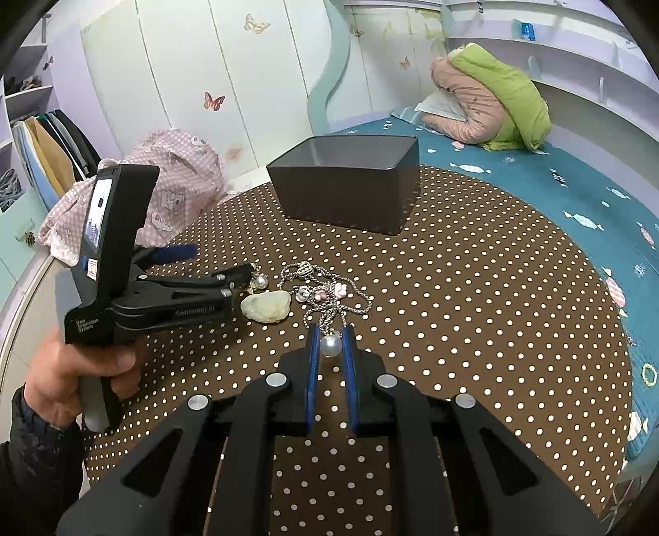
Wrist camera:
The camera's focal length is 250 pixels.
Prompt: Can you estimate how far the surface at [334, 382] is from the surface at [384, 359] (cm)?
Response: Roughly 3.6 centimeters.

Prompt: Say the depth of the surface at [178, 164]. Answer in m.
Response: Roughly 0.885 meters.

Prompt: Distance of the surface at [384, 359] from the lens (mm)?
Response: Roughly 154 millimeters.

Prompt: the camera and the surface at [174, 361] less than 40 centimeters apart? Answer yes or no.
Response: Yes.

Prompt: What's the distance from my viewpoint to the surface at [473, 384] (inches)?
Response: Roughly 4.9 inches.

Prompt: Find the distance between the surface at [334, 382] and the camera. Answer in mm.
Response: Roughly 149 millimeters.

